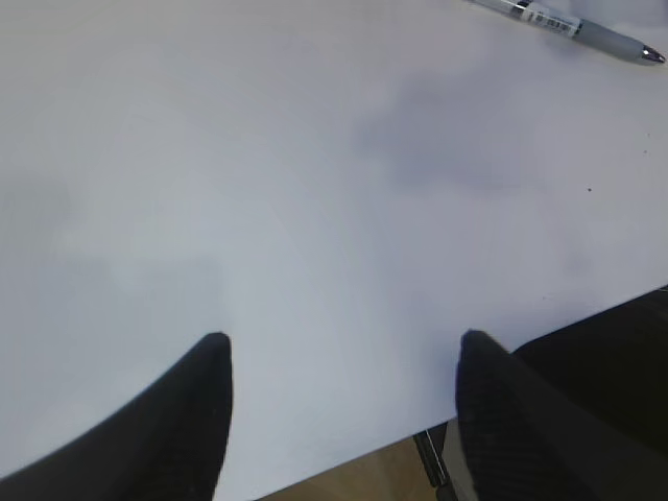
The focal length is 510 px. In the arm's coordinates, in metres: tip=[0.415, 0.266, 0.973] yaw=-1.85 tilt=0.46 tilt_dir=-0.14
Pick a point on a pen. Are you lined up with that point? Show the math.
Pen: pixel (586, 31)
Going straight down, the gripper lands at: (360, 312)
Offset right in the image ≈ 0.133 m
Offset up in the image ≈ 0.170 m
Image right, in the arm's axes = (cos(yaw), sin(yaw)) = (cos(-1.85), sin(-1.85)) = (-0.276, -0.961)
Image up, in the arm's axes = (-sin(yaw), cos(yaw)) = (0.961, -0.276)
Move = offset right × image right + offset up × image up = 0.133 × (-0.276, -0.961) + 0.170 × (0.961, -0.276) = (0.127, -0.175) m
Goal = tip + move = (0.415, 0.266) + (0.127, -0.175) = (0.542, 0.091) m
Distance to move = √(0.127² + (-0.175)²) = 0.216 m
Lined up (within 0.02 m)? 0.216 ≥ 0.02, so no
